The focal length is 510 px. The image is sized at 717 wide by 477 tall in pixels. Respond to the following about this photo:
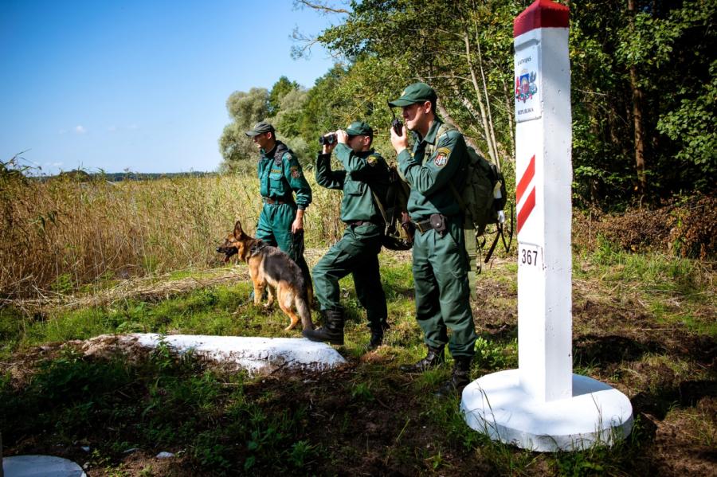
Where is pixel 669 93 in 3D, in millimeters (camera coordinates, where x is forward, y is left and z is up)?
(9523, -5776, 2692)

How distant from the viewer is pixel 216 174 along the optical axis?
37.1 ft

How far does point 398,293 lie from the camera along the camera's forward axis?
704 centimetres

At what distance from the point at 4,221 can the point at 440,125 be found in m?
6.39

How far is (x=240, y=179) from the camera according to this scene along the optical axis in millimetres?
11906

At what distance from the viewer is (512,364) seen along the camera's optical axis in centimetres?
441

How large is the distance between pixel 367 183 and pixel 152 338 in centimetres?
251

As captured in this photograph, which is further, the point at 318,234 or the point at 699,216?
the point at 318,234

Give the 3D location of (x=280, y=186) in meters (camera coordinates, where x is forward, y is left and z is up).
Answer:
(6.18, 0.95, 0.62)

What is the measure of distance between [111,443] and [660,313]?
567 centimetres

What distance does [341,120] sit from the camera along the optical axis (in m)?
14.2

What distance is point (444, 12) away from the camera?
1091 cm

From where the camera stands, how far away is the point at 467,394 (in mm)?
3404

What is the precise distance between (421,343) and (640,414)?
2091 millimetres

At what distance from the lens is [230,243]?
6543mm

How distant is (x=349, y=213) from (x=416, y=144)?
42.2 inches

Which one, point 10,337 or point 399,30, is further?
point 399,30

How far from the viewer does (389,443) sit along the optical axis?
325 cm

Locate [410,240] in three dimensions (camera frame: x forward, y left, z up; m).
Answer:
(4.66, -0.47, -0.01)

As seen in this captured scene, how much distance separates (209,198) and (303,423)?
749 cm

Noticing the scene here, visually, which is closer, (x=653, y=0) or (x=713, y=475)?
(x=713, y=475)

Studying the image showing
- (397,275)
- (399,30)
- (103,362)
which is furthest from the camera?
(399,30)

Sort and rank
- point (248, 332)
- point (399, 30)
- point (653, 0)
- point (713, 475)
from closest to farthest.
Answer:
point (713, 475)
point (248, 332)
point (653, 0)
point (399, 30)
